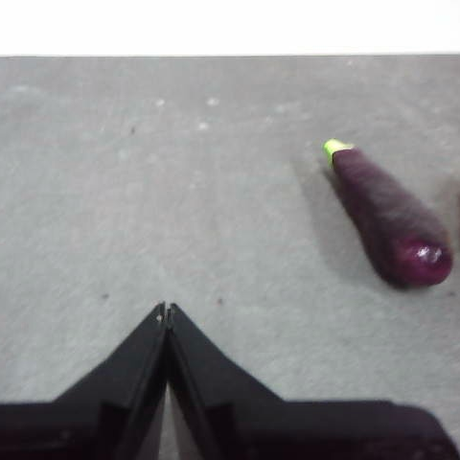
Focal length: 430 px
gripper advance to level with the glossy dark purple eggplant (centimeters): 16.1
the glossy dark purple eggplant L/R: right
